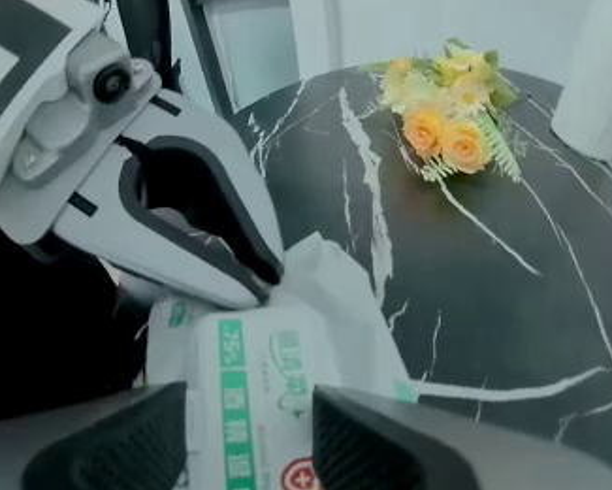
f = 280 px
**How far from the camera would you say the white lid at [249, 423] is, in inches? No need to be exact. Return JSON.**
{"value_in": 4}

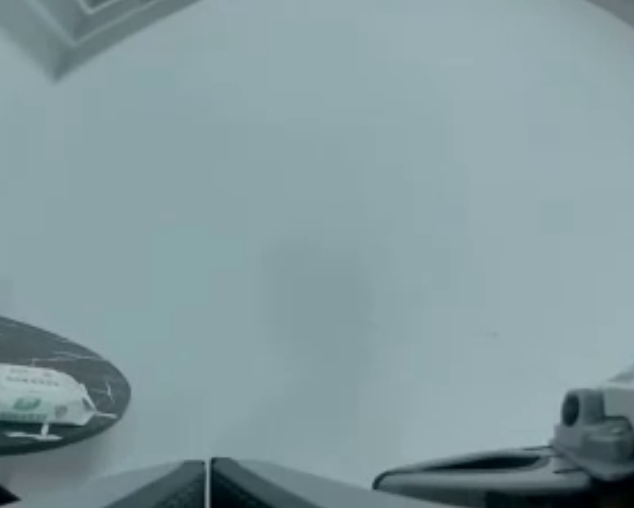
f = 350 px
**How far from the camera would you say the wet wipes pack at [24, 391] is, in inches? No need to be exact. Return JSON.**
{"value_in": 13}

